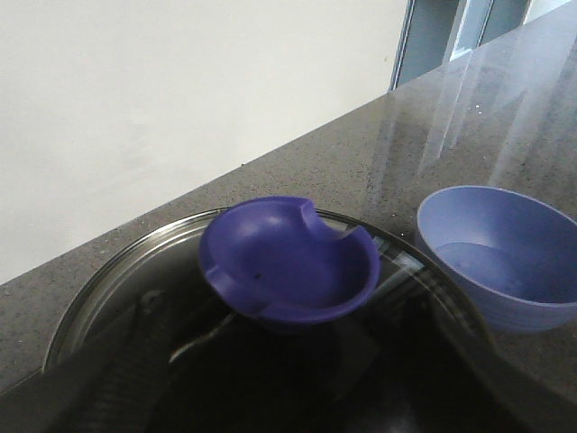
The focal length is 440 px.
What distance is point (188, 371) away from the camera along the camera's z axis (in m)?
0.168

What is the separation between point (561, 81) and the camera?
88.0 cm

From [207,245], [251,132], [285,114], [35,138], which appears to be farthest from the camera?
[285,114]

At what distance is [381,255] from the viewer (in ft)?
0.741

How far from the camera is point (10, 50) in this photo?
0.297 m

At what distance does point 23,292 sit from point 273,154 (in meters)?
0.317

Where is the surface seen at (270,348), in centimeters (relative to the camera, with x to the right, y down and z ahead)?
(-0.7, 5.8, 17.1)

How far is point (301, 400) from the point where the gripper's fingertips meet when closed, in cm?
5.4

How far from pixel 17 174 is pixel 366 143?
0.427 m

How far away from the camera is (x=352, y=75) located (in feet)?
2.189

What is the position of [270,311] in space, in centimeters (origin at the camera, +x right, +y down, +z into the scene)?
(-0.6, 3.4, 13.2)

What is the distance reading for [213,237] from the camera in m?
0.156

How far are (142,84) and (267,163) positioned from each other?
0.672 ft

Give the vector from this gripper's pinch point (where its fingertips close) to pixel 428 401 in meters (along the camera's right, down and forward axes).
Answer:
(0.030, 0.011, -0.020)

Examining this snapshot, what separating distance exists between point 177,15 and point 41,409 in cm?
38.0

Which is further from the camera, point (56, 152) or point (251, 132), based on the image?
point (251, 132)

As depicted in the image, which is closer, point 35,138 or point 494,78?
point 35,138

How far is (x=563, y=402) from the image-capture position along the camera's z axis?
2.79 inches

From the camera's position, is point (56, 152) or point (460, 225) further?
point (460, 225)

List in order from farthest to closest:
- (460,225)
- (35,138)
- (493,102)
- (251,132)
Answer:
(493,102)
(251,132)
(460,225)
(35,138)

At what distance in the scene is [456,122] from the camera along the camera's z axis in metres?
0.701

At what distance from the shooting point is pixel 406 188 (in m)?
0.542

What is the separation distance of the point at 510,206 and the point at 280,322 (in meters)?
0.361

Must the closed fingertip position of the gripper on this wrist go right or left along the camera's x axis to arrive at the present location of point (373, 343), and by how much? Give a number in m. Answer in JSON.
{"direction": "right", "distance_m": 0.034}

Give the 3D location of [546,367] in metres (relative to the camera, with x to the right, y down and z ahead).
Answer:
(0.202, 0.132, 0.351)

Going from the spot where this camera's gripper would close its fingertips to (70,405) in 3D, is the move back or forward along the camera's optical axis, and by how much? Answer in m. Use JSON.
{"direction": "back", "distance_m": 0.052}

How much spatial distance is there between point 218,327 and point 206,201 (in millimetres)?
309
